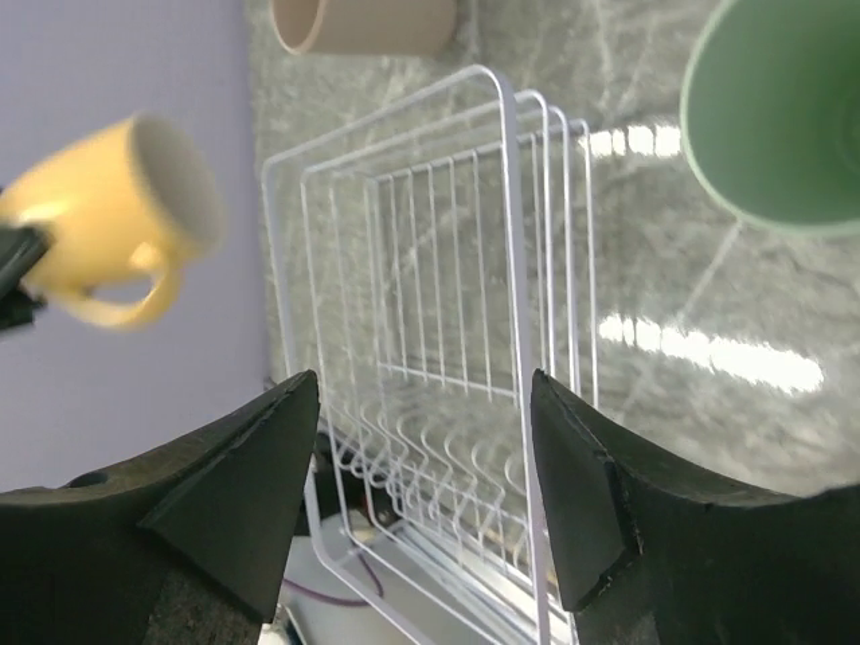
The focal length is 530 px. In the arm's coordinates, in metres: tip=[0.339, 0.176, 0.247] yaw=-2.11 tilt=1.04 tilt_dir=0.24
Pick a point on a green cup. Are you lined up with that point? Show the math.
Green cup: pixel (771, 81)
Spot straight below the gripper: (757, 294)
Error right in the image ~ 0.029 m
Error up in the image ~ 0.094 m
Image right, in the arm's axes = (cos(yaw), sin(yaw)) = (cos(-2.11), sin(-2.11)) = (-0.513, -0.858)
Image up, in the arm's axes = (-sin(yaw), cos(yaw)) = (0.858, -0.513)
Move = error right * image right + error up * image up = 0.029 * (-0.513, -0.858) + 0.094 * (0.858, -0.513) = (0.066, -0.073) m
Target = tip + move = (0.339, 0.176) + (0.066, -0.073) = (0.405, 0.103) m
Length of the move = sqrt(0.066**2 + (-0.073)**2) = 0.098 m
Lined up (within 0.02 m)? 0.098 >= 0.02, so no
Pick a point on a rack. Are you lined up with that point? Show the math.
Rack: pixel (432, 225)
Spot straight below the gripper: (757, 294)
Error right in the image ~ -0.285 m
Error up in the image ~ 0.030 m
Image right, in the arm's axes = (cos(yaw), sin(yaw)) = (cos(-2.11), sin(-2.11)) = (-0.513, -0.858)
Image up, in the arm's axes = (-sin(yaw), cos(yaw)) = (0.858, -0.513)
Move = error right * image right + error up * image up = -0.285 * (-0.513, -0.858) + 0.030 * (0.858, -0.513) = (0.172, 0.229) m
Target = tip + move = (0.339, 0.176) + (0.172, 0.229) = (0.511, 0.405) m
Length of the move = sqrt(0.172**2 + 0.229**2) = 0.286 m
Lined up (within 0.02 m)? 0.286 >= 0.02, so no
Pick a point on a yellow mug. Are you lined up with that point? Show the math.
Yellow mug: pixel (126, 207)
Spot straight below the gripper: (757, 294)
Error right in the image ~ -0.198 m
Error up in the image ~ 0.049 m
Image right, in the arm's axes = (cos(yaw), sin(yaw)) = (cos(-2.11), sin(-2.11)) = (-0.513, -0.858)
Image up, in the arm's axes = (-sin(yaw), cos(yaw)) = (0.858, -0.513)
Move = error right * image right + error up * image up = -0.198 * (-0.513, -0.858) + 0.049 * (0.858, -0.513) = (0.144, 0.145) m
Target = tip + move = (0.339, 0.176) + (0.144, 0.145) = (0.483, 0.321) m
Length of the move = sqrt(0.144**2 + 0.145**2) = 0.204 m
Lined up (within 0.02 m)? 0.204 >= 0.02, so no
